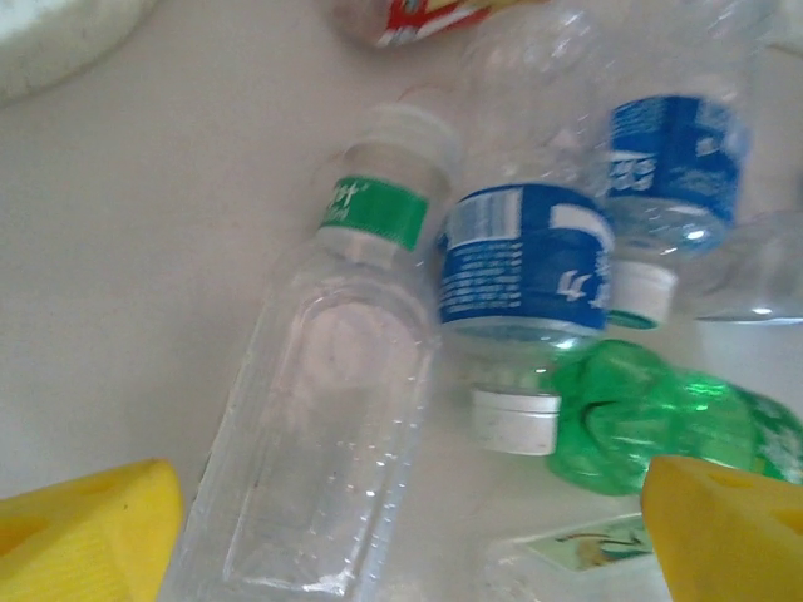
Q: The ribbed white cap at pixel 643,295 won't move. To reach it, does the green bottle go up or down in the image?
A: up
Q: Are the fingertips left or right of the green bottle from this viewpoint?
A: left
Q: To avoid a collision with the ribbed white cap at pixel 643,295, should the gripper sidestep left or right?
A: left
